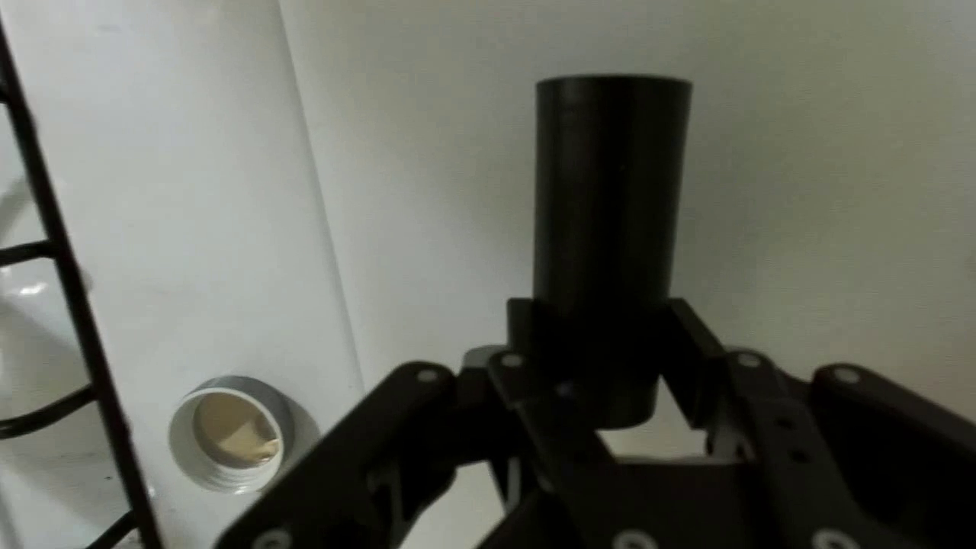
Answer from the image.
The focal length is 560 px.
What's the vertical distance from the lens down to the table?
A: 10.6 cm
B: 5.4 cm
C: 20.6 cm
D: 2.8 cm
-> C
